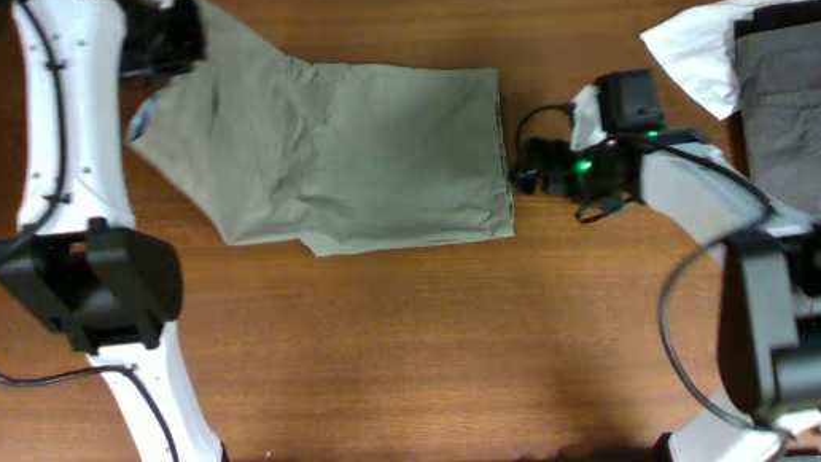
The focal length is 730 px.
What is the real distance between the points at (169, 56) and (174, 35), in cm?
2.1
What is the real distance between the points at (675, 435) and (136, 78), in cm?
62.3
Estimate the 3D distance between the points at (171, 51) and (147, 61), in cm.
2.4
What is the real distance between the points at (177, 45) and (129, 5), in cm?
9.2
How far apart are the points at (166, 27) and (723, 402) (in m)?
0.59
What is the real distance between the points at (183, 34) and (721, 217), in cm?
51.3
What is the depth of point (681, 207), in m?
0.61
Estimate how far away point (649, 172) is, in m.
0.66
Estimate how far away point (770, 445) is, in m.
0.57
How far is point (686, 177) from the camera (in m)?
0.61
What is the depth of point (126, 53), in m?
0.68
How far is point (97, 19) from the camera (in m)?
0.53
